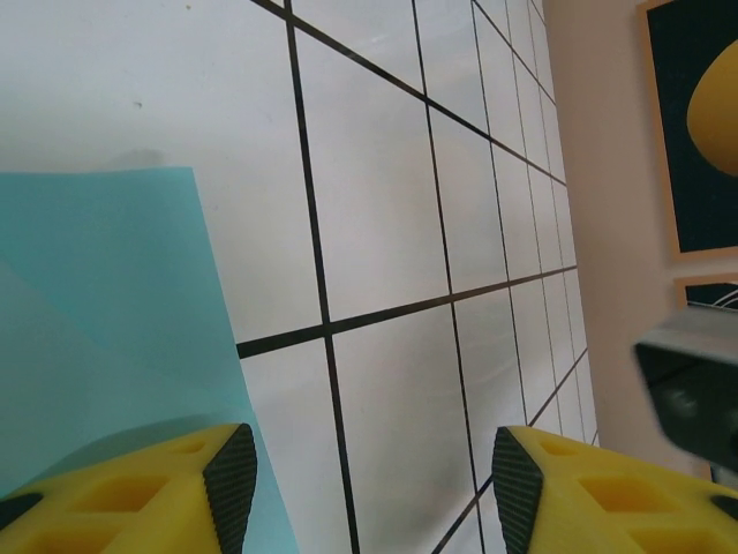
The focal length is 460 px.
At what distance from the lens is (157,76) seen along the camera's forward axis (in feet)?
0.337

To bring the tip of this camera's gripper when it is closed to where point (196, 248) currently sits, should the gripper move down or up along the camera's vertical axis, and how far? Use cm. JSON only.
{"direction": "up", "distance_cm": 4.1}

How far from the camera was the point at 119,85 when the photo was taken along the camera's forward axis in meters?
0.095

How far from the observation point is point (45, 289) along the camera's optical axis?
0.261 ft

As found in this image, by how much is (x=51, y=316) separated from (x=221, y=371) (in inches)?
1.53

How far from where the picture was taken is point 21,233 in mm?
77

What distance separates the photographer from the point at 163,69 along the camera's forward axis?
0.104 metres

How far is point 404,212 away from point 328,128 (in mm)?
54

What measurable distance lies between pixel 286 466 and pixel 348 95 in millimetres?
128

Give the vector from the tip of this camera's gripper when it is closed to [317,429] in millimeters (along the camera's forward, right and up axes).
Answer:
(41, -16, -10)

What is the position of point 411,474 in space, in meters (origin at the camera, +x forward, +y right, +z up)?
(0.176, 0.017, -0.076)

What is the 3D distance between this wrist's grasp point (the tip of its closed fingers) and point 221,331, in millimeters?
45

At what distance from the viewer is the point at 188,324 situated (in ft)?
0.337

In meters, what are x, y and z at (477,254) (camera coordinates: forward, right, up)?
(0.267, 0.065, 0.015)

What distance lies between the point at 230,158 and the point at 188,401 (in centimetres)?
6.1

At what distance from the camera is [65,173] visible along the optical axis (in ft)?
0.277

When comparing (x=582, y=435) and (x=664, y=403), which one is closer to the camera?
(x=664, y=403)

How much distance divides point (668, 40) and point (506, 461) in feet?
2.158

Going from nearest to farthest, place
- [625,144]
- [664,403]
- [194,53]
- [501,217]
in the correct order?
1. [194,53]
2. [664,403]
3. [501,217]
4. [625,144]

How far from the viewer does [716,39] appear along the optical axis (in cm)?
52.5

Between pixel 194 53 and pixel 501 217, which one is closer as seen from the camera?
pixel 194 53

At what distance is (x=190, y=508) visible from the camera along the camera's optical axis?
67mm

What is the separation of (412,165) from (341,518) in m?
0.144

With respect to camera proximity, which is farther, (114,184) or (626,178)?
(626,178)

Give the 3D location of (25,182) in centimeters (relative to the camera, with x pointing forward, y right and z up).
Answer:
(7.9, -6.0, 1.7)

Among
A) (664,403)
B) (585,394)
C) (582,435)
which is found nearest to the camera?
(664,403)

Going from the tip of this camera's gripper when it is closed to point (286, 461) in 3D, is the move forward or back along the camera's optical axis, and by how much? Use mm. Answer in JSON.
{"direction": "forward", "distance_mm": 29}
